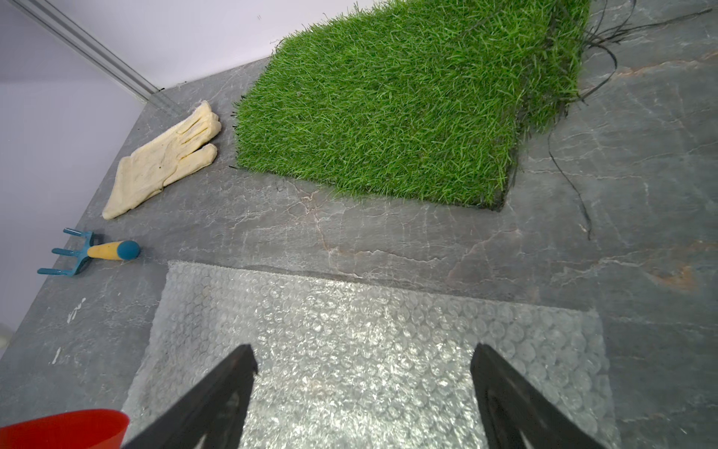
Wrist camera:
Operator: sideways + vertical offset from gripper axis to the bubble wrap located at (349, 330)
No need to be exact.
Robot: Left: 1 cm / down: 8 cm
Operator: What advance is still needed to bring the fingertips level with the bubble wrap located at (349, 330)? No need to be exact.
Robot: Roughly 8 cm
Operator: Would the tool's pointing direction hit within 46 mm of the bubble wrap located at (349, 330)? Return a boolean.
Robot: False
